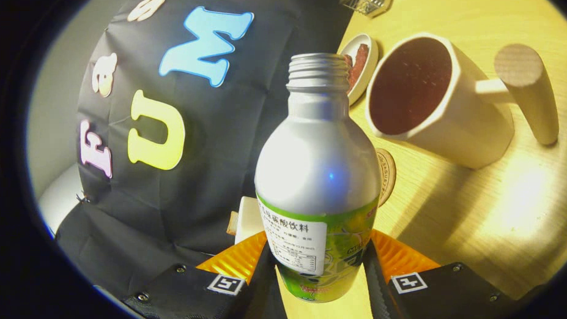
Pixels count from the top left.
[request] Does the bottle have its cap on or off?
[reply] Cap off
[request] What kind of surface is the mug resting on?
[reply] It is resting on a light yellowish, wood-like tabletop.
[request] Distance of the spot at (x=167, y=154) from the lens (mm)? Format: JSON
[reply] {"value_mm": 666}
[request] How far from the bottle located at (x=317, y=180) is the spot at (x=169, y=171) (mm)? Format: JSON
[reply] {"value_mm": 767}
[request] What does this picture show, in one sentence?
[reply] A gripper holds a silver and green bottle above a table with a large mug, beside a dark cloth decorated with colourful letters.
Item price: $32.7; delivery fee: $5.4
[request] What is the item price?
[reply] The item price is $32.7.
